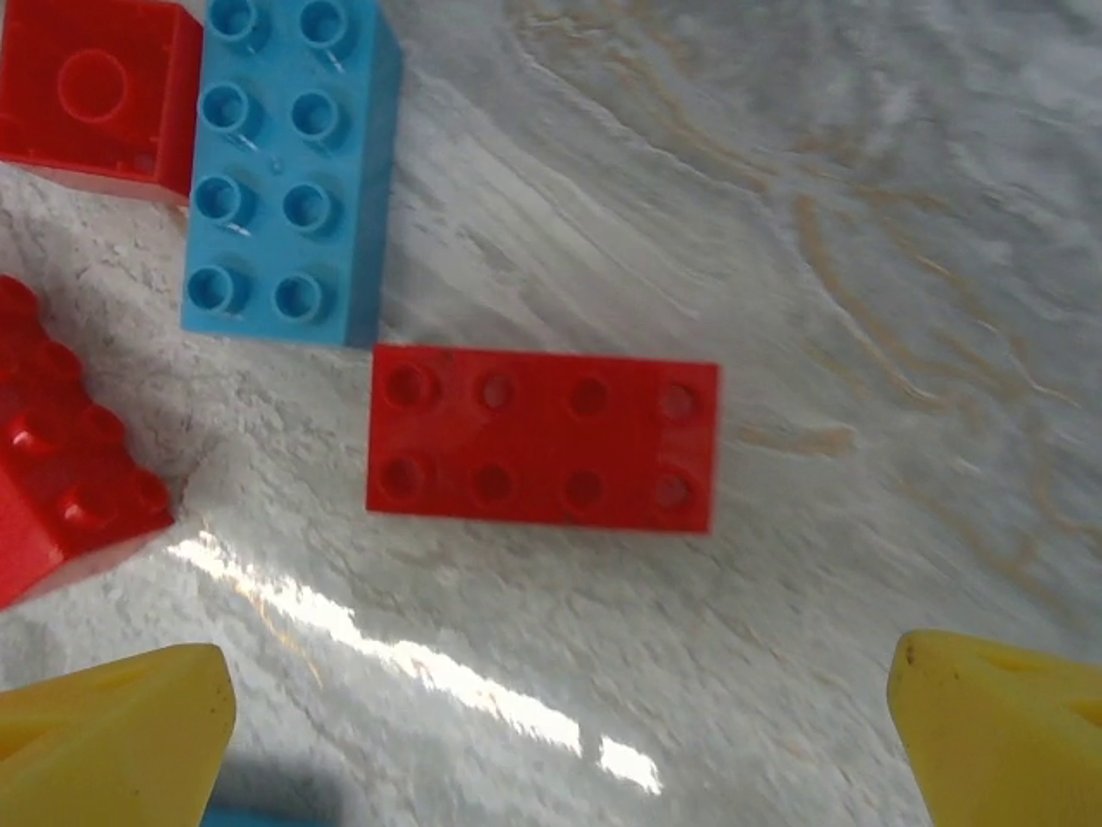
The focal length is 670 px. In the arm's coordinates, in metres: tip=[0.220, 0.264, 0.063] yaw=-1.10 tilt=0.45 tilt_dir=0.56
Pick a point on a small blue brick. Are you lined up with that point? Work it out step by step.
Small blue brick: pixel (300, 87)
Spot straight below the gripper: (570, 583)
Offset right in the image: about -0.047 m
Offset up in the image: about 0.096 m
Image right, in the arm's axes = (cos(yaw), sin(yaw)) = (cos(-1.10), sin(-1.10)) = (0.454, -0.891)
Image up, in the arm's axes = (-sin(yaw), cos(yaw)) = (0.891, 0.454)
Move = offset right * image right + offset up * image up = -0.047 * (0.454, -0.891) + 0.096 * (0.891, 0.454) = (0.064, 0.085) m
New position = tip + move = (0.220, 0.264) + (0.064, 0.085) = (0.284, 0.349) m
Length of the move = sqrt(0.064^2 + 0.085^2) = 0.106 m
Lined up (within 0.02 m)? 0.106 >= 0.02, so no
